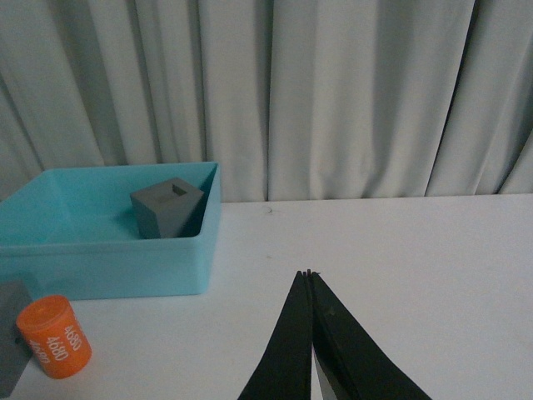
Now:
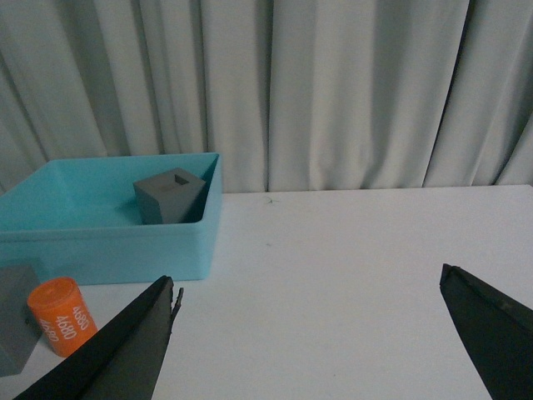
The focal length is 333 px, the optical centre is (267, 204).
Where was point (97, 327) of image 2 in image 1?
[90, 346]
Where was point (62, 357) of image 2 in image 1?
[52, 379]
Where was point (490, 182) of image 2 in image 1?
[494, 191]
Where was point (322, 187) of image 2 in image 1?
[323, 197]
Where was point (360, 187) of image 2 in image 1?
[361, 196]
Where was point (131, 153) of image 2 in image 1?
[128, 162]
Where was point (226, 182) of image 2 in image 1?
[225, 192]
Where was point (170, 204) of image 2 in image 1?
[167, 216]
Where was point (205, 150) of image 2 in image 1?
[203, 158]
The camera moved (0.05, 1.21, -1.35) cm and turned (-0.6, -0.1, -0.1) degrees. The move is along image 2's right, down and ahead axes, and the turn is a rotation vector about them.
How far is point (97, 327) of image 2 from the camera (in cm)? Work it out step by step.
Match in image 1: (90, 346)
Lens distortion: small
Without the rotation = (90, 346) rotated by (0.6, 0.1, 0.1) degrees = (91, 341)
Parallax in y = 341 - 327 = 14 px
Pixels from centre = 341 - 204 = 137 px
Depth = (focal length * move down - pixels from centre * move ahead) / parallax = (333 * 1.21 - 137 * (-1.35)) / 14 = (402.93 - (-184.95)) / 14 = 587.88 / 14 = 42.0 cm
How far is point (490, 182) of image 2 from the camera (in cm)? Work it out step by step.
Match in image 1: (494, 191)
Lens distortion: small
Without the rotation = (494, 191) rotated by (0.6, 0.1, 0.1) degrees = (495, 188)
Parallax in y = 188 - 182 = 6 px, too small to triangulate
Depth by eye: about 73.4 cm
